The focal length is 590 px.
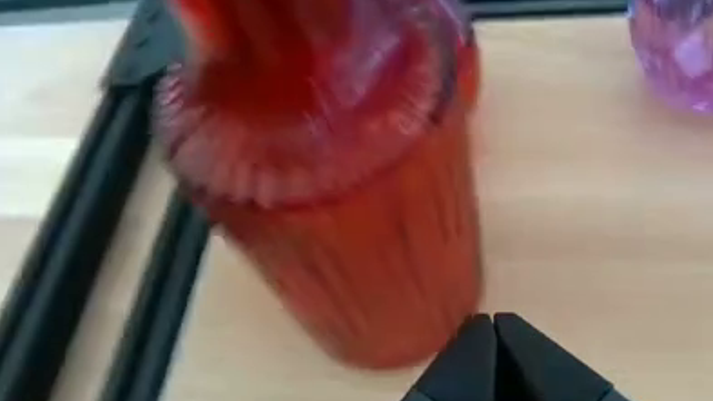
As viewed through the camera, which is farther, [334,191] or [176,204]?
[176,204]

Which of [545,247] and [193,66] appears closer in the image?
[193,66]

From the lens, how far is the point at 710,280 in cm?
16.0

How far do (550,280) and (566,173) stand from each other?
4.0 centimetres

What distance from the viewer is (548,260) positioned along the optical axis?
177 millimetres

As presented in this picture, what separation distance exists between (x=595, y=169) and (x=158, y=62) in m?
0.213

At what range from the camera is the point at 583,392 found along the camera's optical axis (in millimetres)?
68

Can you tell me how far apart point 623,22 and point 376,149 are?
16.1 cm

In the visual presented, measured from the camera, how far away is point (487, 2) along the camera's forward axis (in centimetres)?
27.4

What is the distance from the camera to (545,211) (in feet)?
0.612

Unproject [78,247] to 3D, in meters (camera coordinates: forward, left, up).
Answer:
(0.258, 0.113, -0.020)

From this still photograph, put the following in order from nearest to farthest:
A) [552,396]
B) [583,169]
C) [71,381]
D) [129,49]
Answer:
[552,396], [583,169], [71,381], [129,49]

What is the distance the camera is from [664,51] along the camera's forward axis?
17.4 cm

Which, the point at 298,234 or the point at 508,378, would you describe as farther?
the point at 298,234

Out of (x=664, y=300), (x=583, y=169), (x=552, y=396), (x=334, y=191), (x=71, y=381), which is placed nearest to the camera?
(x=552, y=396)

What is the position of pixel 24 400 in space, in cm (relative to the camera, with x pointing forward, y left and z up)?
(22.7, 12.0, -7.3)

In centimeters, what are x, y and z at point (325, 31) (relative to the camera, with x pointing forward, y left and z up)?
(10.0, 0.5, 2.8)

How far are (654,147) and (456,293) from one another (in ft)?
0.306

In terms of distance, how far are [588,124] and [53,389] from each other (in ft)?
0.736

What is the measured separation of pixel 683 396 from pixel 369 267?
9.5 cm

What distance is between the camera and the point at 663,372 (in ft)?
0.494

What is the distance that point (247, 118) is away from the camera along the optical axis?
0.110 m

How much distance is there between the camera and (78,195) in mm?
272
